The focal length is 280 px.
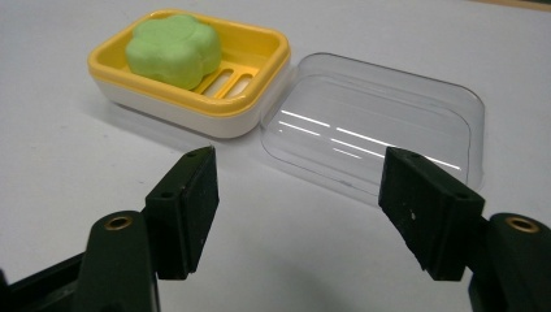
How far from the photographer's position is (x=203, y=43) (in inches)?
7.61

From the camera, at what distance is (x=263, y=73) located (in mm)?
179

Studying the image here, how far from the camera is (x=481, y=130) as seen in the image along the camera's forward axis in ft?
0.632

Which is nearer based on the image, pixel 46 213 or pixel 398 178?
pixel 398 178

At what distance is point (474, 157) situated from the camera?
179mm

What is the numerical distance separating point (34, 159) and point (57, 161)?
0.057 feet

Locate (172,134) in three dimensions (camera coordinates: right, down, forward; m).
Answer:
(-0.072, -0.015, 0.197)

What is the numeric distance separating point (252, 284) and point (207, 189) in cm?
7.1

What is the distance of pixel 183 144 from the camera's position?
191 millimetres

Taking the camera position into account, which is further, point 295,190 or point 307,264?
point 295,190

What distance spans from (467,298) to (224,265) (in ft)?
0.380

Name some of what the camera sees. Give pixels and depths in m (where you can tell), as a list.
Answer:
- green flower-shaped soap [176,50]: 0.183 m
- yellow soap dish [196,107]: 0.168 m
- clear plastic lid [378,124]

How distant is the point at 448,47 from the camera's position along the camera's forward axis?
25.5cm

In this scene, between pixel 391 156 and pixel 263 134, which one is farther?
pixel 263 134

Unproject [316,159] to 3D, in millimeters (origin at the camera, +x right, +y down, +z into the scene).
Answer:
(26, 2, 180)

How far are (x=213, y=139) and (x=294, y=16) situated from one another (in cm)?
18.2

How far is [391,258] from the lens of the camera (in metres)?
0.142

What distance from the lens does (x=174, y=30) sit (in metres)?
0.195
